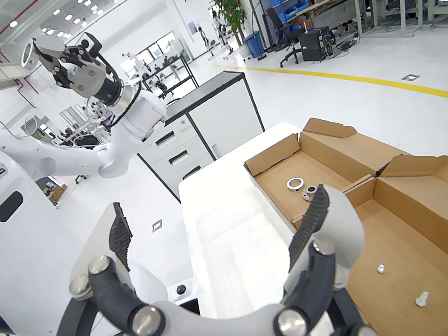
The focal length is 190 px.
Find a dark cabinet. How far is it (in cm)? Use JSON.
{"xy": [215, 107], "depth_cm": 102.4}
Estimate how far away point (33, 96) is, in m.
4.932
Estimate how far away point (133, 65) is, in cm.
506.5
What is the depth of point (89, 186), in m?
3.761
